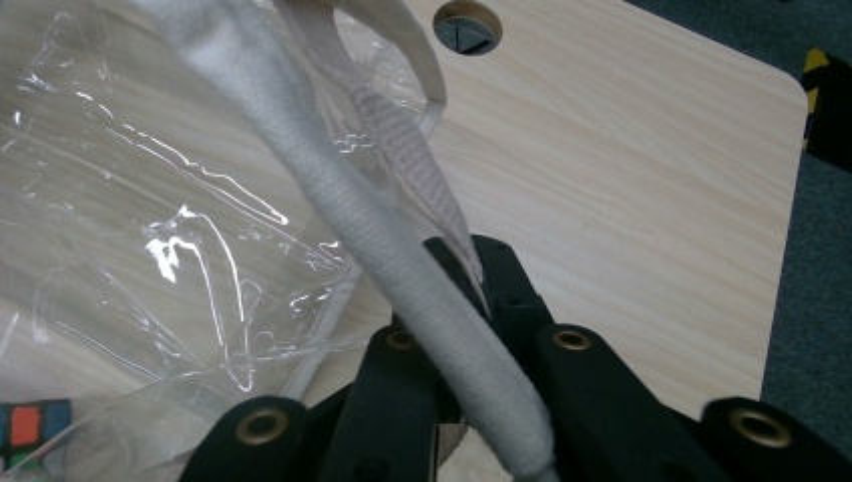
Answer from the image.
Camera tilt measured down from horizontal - 72 degrees
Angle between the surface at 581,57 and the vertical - 90 degrees
